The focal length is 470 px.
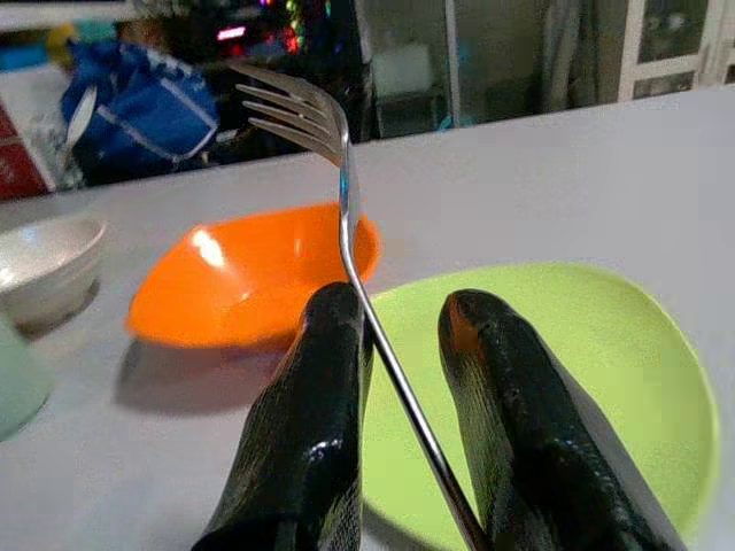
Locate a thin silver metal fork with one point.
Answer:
(343, 207)

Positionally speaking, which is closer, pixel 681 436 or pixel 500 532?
pixel 500 532

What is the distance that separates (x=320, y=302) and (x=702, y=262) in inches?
13.75

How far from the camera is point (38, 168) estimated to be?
2.801ft

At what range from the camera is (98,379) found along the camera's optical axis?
34.2 centimetres

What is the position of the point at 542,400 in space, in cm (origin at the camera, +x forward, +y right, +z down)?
(6.3, 2.3, 1.7)

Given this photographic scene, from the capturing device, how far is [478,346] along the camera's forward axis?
7.7cm

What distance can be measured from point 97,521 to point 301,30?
1211 millimetres

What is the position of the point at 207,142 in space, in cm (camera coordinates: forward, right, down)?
(89.9, -31.1, -24.7)

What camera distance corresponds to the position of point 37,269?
0.457 m

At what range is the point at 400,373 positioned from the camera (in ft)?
0.331

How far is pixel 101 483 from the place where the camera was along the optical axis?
10.29 inches

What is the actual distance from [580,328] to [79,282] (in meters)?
0.408

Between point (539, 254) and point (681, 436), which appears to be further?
point (539, 254)

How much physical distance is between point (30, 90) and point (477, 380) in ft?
3.513

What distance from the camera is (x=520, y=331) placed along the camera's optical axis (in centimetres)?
7.6

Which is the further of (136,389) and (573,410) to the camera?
(136,389)

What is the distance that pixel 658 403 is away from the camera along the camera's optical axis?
0.227m
